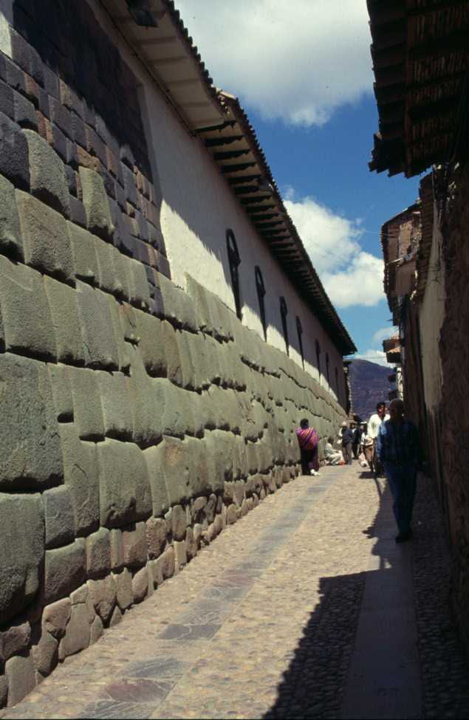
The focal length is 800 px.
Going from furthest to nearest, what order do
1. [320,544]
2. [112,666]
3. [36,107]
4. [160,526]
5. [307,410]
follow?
[307,410] → [320,544] → [160,526] → [36,107] → [112,666]

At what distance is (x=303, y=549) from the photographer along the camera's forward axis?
7.34 m

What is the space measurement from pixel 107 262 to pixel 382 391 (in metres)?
73.4

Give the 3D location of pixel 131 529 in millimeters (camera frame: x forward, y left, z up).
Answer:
(5625, 728, -1196)

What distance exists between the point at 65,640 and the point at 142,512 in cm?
152

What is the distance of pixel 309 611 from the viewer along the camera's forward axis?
5.27 metres

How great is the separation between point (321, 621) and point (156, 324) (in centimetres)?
301

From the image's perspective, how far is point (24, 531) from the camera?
3994 millimetres

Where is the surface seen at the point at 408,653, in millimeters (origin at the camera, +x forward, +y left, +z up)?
(4242, -921, -1560)

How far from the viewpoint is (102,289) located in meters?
5.75

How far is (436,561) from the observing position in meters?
6.39

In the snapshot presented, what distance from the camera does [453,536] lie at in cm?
534

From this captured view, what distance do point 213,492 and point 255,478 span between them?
242 centimetres

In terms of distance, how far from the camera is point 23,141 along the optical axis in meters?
4.72

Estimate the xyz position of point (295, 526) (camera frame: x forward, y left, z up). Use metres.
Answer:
(8.64, -0.65, -1.80)

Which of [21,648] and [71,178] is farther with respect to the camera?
[71,178]

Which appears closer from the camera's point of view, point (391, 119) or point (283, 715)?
point (283, 715)

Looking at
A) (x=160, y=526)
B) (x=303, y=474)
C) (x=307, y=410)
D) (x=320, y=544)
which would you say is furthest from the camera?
(x=307, y=410)

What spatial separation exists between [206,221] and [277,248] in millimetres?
6078

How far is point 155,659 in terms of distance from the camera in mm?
4375

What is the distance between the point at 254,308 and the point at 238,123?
13.6ft

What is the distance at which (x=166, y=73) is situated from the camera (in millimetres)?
8609
